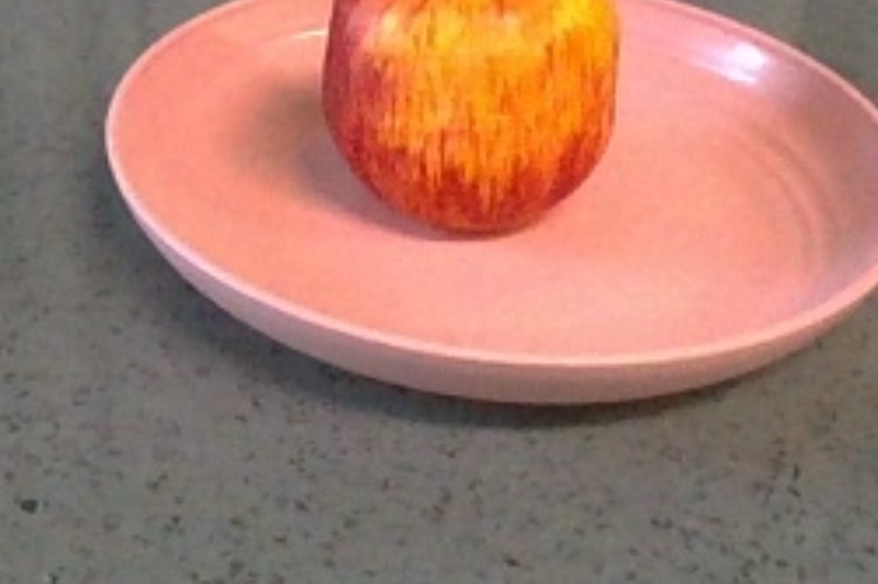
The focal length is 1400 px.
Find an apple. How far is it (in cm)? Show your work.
Location: (470, 82)
Opposite edges: (323, 71), (612, 93)
Apparent span = sqrt((612 - 323)^2 + (93 - 71)^2) = 290 px
True span: about 6.7 cm
Depth = focal length * true span / apparent span = 1400 * 6.7 / 290 = 32.3 cm
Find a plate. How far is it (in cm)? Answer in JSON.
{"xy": [743, 232], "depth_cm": 33.9}
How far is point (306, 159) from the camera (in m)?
0.365
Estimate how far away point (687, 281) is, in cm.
32.4
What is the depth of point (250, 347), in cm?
30.7
